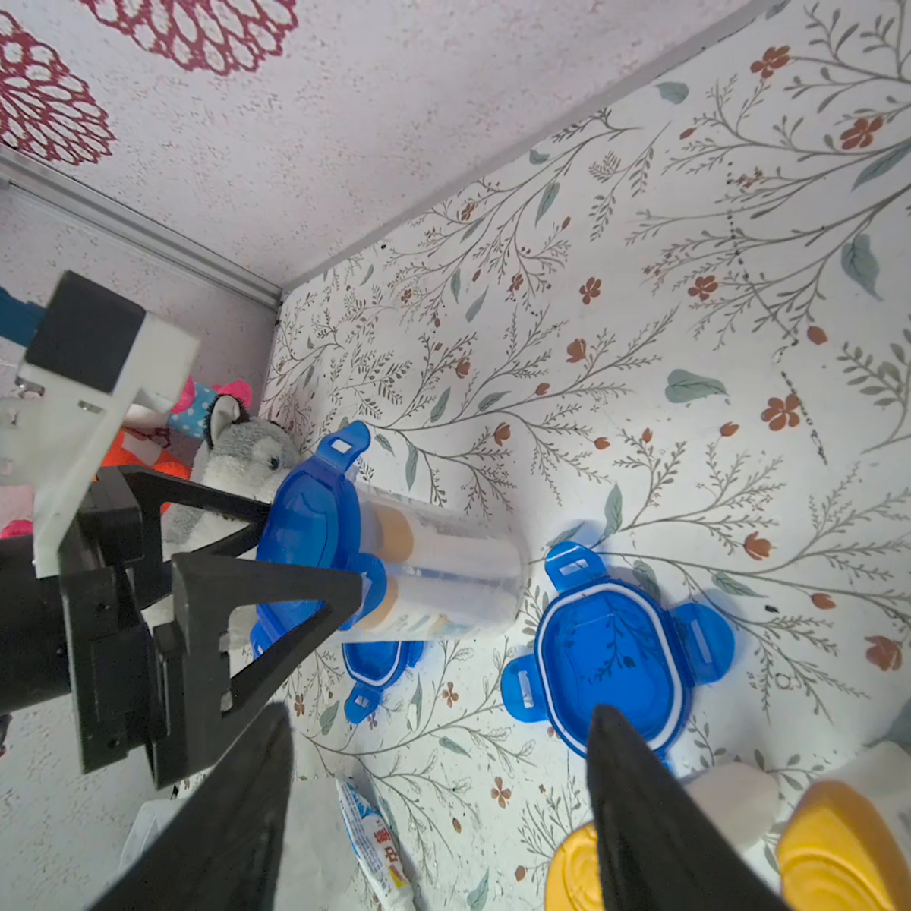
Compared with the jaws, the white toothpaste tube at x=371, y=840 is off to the left.
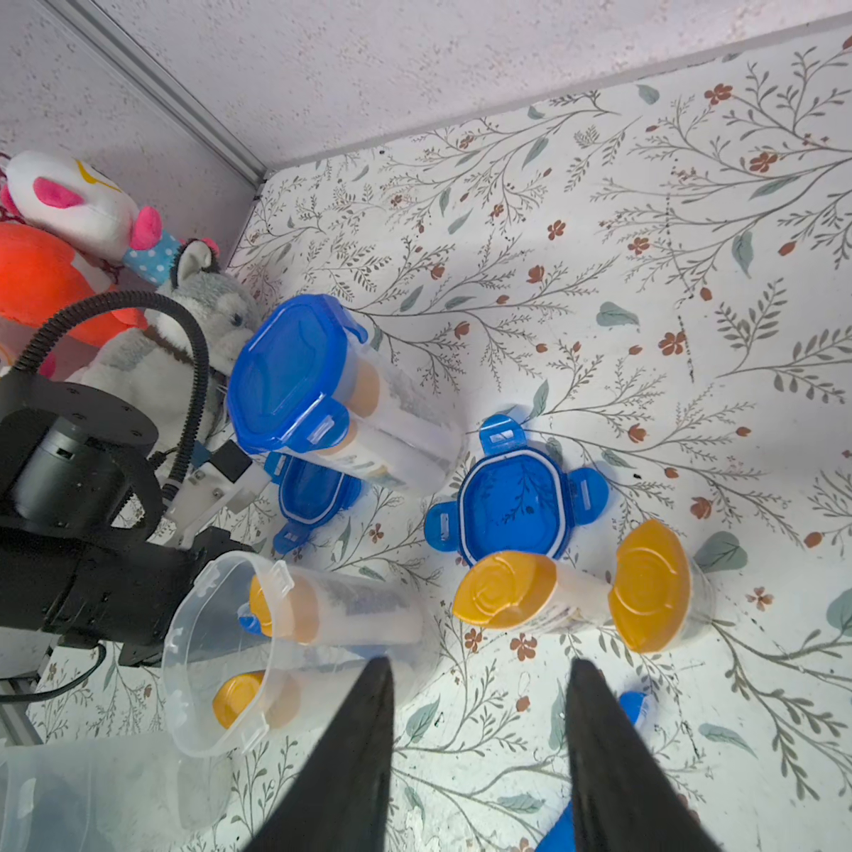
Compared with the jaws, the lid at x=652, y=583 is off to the right.
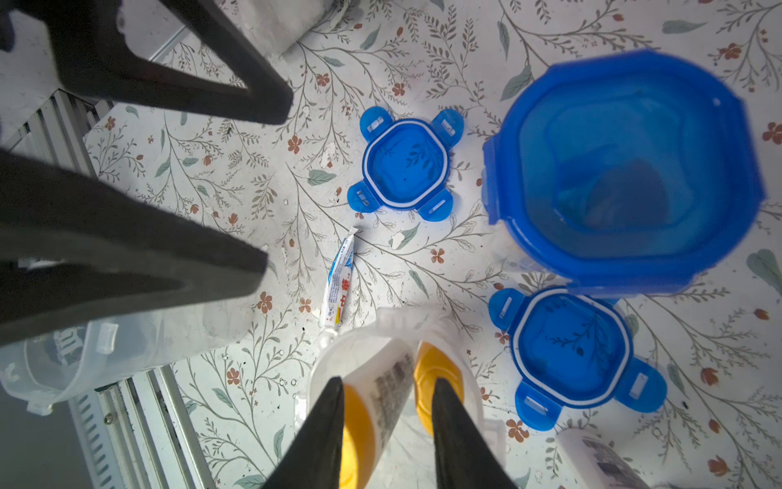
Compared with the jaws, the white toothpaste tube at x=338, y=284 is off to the left.
